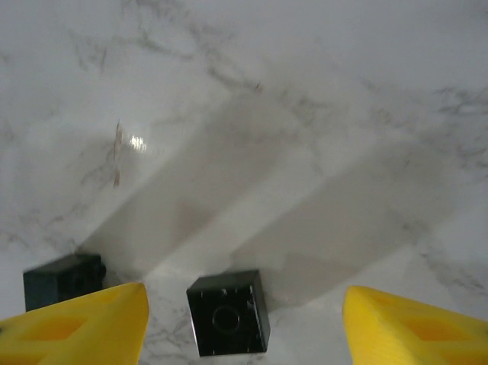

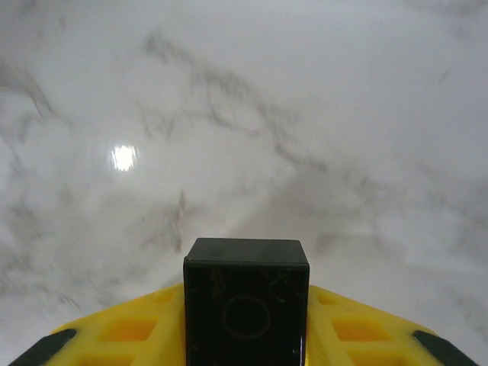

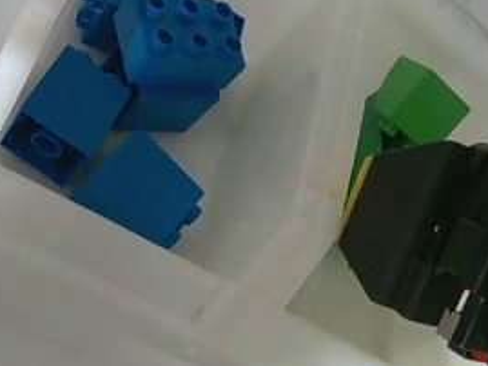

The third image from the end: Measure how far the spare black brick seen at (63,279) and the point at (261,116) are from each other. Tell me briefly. Just about 122 mm.
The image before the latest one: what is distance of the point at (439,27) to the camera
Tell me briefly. I'd say 152 mm.
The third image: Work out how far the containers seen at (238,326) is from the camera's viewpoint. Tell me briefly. 272 mm, roughly.
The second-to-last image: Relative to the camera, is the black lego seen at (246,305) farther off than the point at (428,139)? No.
